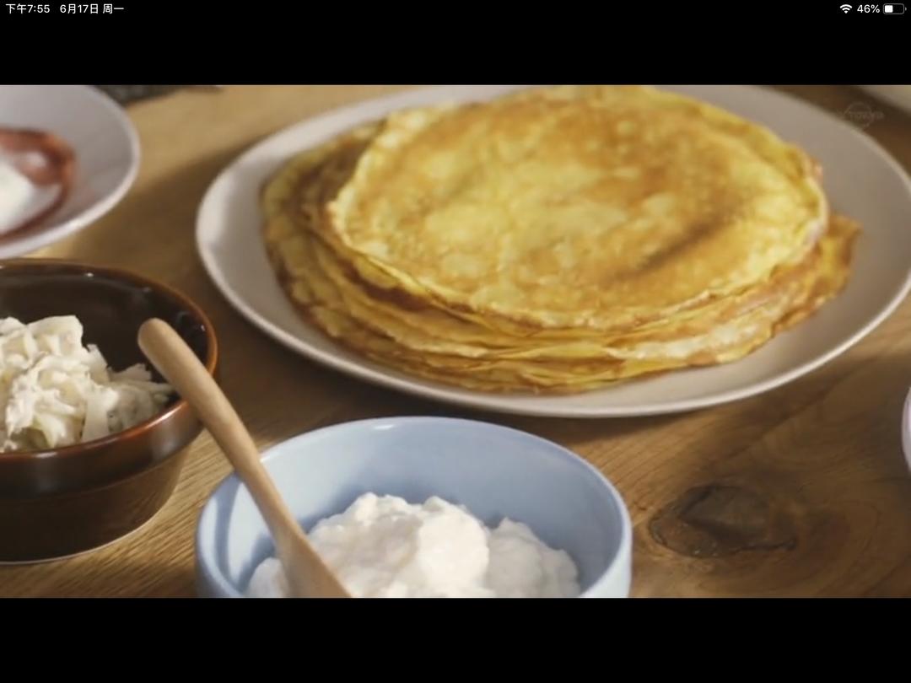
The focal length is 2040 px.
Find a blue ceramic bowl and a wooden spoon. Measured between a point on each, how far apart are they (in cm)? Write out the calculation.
Blue ceramic bowl: at (414, 479), depth: about 61.2 cm
Wooden spoon: at (240, 455), depth: about 57.4 cm
Gap across the image: about 4.9 cm
Depth gap = 61.2 - 57.4 = 3.8 cm
Total distance = sqrt(gap across the image^2 + depth gap^2) = sqrt(4.9^2 + 3.8^2) = 6.2 cm
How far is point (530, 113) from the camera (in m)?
0.82
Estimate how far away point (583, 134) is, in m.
0.81
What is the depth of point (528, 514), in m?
0.60
